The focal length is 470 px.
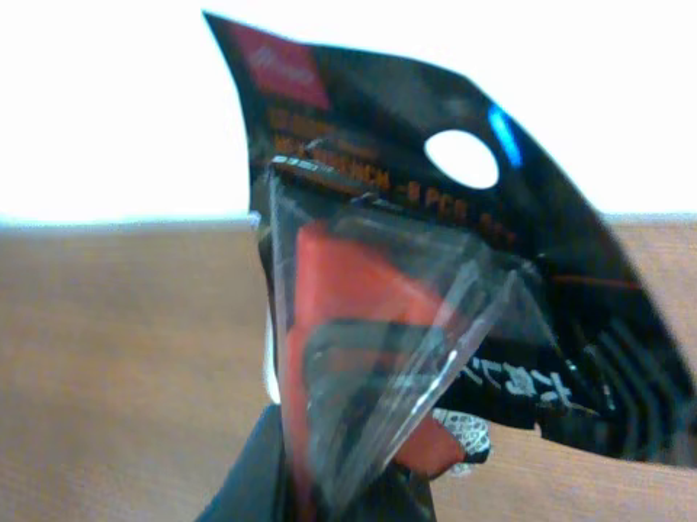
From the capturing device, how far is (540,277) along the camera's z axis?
4.64 inches

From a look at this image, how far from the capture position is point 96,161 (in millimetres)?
340

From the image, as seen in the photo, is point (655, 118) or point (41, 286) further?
point (41, 286)

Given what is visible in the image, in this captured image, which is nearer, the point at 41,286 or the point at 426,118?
the point at 426,118

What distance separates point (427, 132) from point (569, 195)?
3.6cm

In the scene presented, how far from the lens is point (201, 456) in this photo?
11.50 inches

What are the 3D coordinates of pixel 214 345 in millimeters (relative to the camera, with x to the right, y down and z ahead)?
(-94, 59, 323)

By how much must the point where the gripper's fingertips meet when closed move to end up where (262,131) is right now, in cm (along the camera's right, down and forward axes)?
(-1.2, -6.4, 1.2)

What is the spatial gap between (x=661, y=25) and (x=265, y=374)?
265mm

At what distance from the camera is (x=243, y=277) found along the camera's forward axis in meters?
0.34

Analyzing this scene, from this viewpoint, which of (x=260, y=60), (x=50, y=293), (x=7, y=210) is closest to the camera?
(x=260, y=60)

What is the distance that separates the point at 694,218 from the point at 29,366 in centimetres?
47.4

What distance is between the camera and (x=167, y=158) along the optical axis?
1.073ft

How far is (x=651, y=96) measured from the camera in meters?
0.22

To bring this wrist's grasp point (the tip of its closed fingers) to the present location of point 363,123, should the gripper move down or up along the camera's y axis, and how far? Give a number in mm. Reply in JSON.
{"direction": "up", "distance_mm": 66}

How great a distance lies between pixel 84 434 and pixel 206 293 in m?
0.13

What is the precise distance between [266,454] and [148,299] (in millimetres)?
323

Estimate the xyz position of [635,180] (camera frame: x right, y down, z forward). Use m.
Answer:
(0.155, -0.044, 0.267)

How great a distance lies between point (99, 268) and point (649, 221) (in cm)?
40.0

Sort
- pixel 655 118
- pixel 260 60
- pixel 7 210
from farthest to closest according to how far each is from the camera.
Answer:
pixel 7 210 > pixel 655 118 > pixel 260 60

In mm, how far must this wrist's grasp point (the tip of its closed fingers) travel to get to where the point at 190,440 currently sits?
240

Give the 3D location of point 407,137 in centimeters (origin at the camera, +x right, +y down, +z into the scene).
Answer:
(1.3, -2.8, 10.9)

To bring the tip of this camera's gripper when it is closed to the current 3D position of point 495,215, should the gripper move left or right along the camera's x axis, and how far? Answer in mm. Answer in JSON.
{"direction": "right", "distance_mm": 43}

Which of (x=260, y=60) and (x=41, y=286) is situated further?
(x=41, y=286)

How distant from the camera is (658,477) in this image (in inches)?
8.72

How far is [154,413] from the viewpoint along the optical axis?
315 mm

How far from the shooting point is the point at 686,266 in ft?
0.84
